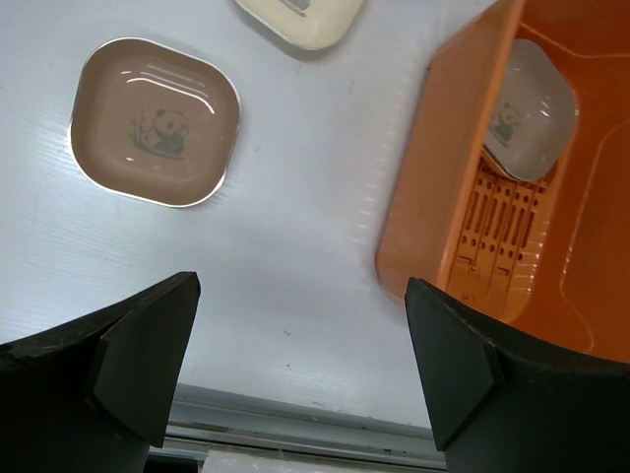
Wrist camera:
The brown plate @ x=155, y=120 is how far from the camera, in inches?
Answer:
Approx. 15.3 in.
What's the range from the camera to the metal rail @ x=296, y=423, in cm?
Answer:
Approx. 47.5 cm.
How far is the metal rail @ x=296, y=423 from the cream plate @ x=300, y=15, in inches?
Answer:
Approx. 18.7 in.
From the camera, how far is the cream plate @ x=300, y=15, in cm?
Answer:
Approx. 42.2 cm.
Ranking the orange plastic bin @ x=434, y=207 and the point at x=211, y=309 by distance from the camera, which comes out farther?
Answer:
The point at x=211, y=309.
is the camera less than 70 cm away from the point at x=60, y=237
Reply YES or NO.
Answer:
YES.
